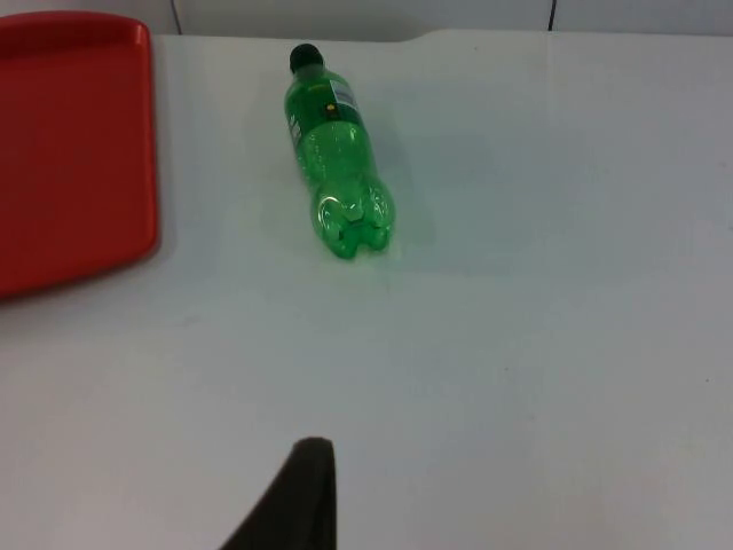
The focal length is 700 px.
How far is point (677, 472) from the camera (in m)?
0.401
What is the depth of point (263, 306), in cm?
49.5
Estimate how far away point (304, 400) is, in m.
0.442
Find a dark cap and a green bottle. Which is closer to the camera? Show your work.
Dark cap: pixel (304, 54), depth ≈ 63.8 cm
Green bottle: pixel (352, 206), depth ≈ 48.7 cm
Depths: 48.7 < 63.8
Closer: green bottle
